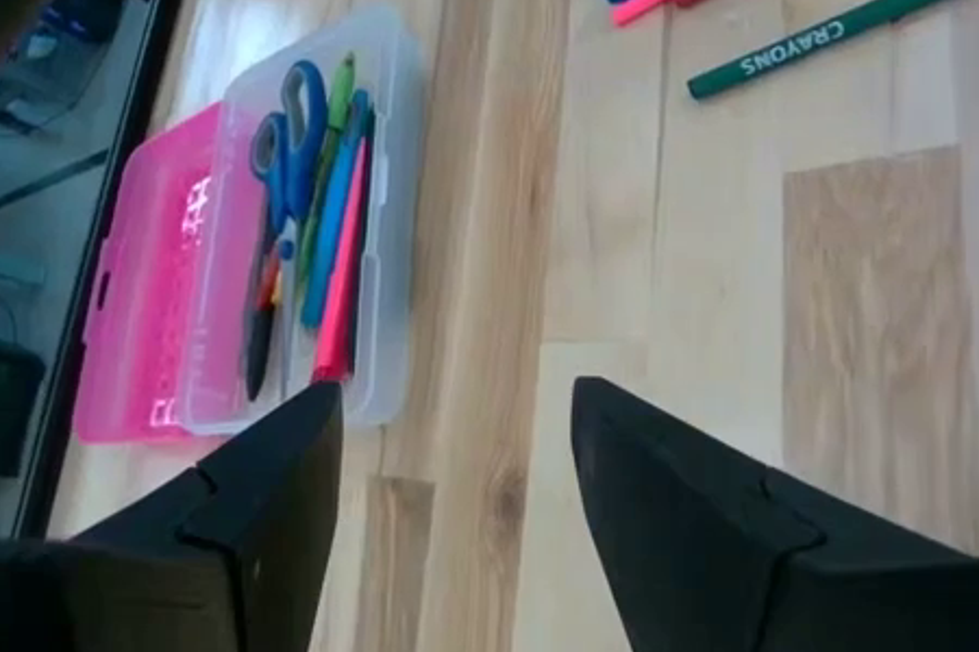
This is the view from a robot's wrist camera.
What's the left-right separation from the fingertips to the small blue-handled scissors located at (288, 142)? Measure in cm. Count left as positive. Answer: 7.0
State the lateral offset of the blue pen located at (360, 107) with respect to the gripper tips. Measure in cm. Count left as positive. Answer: 3.0
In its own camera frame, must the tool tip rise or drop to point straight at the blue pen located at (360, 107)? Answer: up
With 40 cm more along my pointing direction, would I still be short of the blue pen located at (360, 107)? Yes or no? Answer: No
